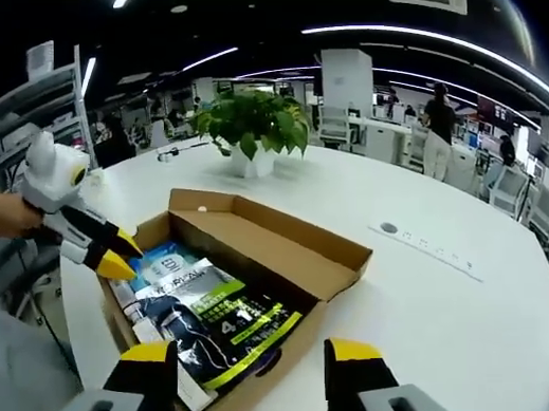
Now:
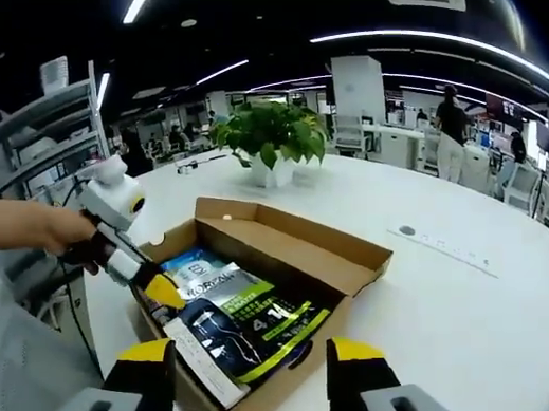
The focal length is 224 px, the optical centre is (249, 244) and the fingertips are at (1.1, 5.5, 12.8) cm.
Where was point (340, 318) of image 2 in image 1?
[314, 322]
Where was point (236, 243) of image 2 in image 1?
[207, 238]
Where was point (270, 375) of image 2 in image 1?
[239, 381]
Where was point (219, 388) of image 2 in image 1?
[187, 392]
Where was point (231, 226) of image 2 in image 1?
[204, 219]
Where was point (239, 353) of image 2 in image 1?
[207, 357]
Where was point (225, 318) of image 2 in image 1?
[193, 318]
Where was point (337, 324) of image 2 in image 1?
[311, 329]
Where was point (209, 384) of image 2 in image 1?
[178, 388]
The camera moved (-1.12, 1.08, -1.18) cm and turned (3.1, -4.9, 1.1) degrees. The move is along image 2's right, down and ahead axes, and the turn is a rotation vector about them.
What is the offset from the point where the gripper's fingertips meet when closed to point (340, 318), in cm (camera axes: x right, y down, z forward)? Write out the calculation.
In image 1: (314, 322)
Lens distortion: too large to triangulate
Depth ≈ 18.4 cm
Right of the camera ≈ 8.2 cm
Down from the camera ≈ 6.8 cm
Offset = (right, down, depth) - fingertips = (8.2, 6.8, 18.4) - (1.1, 5.5, 12.8) = (7.1, 1.3, 5.6) cm
Would the fingertips close on that exact spot? no
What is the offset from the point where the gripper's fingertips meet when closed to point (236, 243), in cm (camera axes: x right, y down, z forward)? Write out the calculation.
In image 1: (207, 238)
Lens distortion: small
Without the rotation = (207, 238) rotated by (-3.1, 4.9, -1.1) degrees = (227, 251)
Parallax in x = 227 - 236 = -9 px, too small to triangulate
Depth ≈ 30.7 cm
Right of the camera = (x - centre x) * depth / focal length = (236 - 249) * 30.7 / 224 = -1.8 cm
Down from the camera = (y - centre y) * depth / focal length = (243 - 244) * 30.7 / 224 = -0.1 cm
Offset = (right, down, depth) - fingertips = (-1.8, -0.1, 30.7) - (1.1, 5.5, 12.8) = (-2.9, -5.6, 17.9) cm
Would the fingertips close on that exact spot? no
